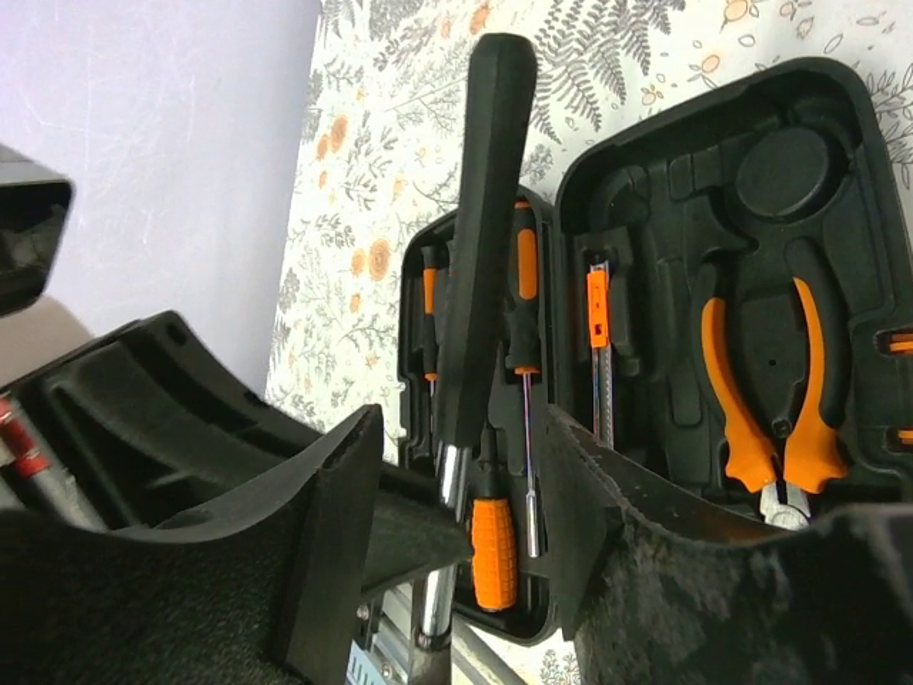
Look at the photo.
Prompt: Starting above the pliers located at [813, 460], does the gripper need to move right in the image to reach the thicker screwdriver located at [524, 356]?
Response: no

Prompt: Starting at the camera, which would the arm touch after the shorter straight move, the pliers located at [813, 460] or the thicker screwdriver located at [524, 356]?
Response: the pliers

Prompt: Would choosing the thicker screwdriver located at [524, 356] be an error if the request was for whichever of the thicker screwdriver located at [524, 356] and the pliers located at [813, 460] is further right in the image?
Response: yes

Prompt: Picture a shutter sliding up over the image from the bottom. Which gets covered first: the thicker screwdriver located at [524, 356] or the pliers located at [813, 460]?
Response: the pliers

